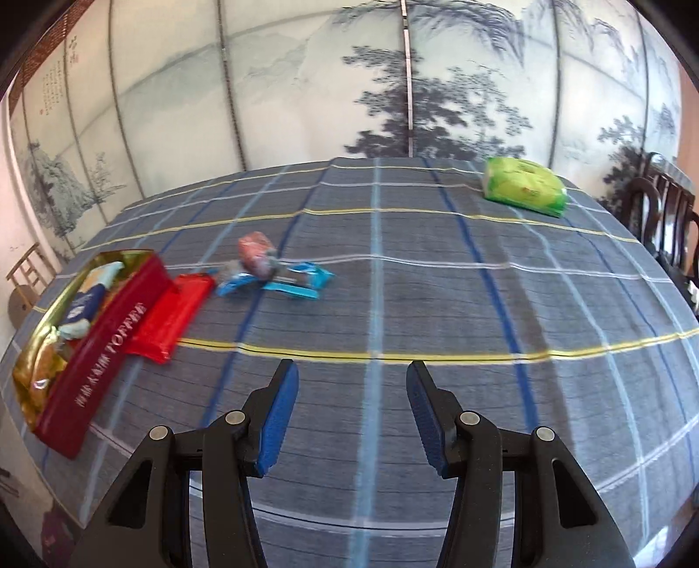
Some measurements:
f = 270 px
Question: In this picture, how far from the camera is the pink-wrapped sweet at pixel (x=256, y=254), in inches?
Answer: 9.1

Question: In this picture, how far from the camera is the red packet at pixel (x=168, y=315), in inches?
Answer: 8.2

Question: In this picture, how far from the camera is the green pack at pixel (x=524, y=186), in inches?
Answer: 12.3

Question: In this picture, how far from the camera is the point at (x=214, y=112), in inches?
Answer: 23.1

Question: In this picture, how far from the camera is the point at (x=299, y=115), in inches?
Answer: 23.7

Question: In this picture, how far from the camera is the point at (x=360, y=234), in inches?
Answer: 11.7

